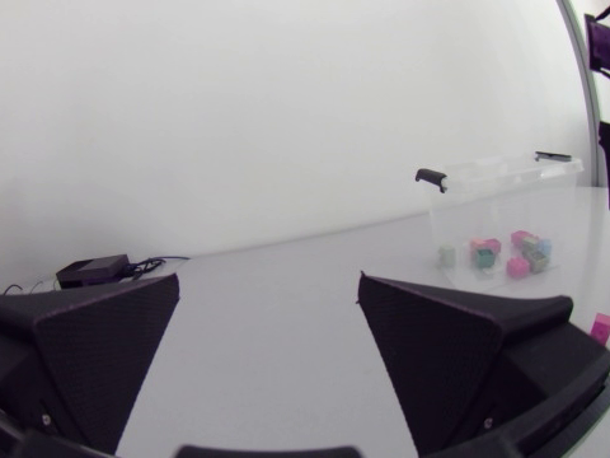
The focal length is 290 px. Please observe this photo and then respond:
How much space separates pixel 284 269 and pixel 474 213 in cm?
41.0

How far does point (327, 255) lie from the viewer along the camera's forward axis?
2.179ft

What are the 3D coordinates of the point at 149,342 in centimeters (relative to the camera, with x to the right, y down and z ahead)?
(-4.8, 3.7, 7.7)

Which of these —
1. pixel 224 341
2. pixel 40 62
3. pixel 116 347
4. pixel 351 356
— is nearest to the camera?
pixel 116 347

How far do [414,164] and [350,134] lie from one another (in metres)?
0.212

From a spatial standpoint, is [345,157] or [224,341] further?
[345,157]

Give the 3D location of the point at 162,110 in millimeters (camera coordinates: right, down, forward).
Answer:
(-393, -330, 681)

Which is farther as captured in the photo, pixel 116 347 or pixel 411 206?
pixel 411 206

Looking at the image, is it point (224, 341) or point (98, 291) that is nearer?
point (98, 291)

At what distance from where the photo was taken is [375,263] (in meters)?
0.565

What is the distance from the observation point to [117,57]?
2.025 feet

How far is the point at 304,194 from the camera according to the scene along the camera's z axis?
778 mm

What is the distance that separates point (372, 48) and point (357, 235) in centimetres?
52.3

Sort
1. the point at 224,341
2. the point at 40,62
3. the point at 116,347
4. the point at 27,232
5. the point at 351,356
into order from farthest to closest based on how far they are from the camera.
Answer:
1. the point at 27,232
2. the point at 40,62
3. the point at 224,341
4. the point at 351,356
5. the point at 116,347

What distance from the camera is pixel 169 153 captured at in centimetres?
71.6

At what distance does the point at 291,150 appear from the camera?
2.440 feet

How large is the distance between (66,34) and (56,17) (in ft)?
0.439

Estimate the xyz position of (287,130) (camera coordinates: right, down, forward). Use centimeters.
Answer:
(-4.2, -25.9, 72.8)

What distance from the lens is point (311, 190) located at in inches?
30.54

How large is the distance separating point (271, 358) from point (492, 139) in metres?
0.913

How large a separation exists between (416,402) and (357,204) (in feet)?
2.444

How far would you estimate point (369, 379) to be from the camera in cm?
28.5

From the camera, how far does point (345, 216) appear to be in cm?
80.3
